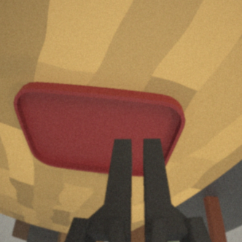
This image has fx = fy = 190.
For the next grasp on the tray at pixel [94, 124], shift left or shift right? left
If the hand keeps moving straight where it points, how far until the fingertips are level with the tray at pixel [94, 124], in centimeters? 9.0 cm
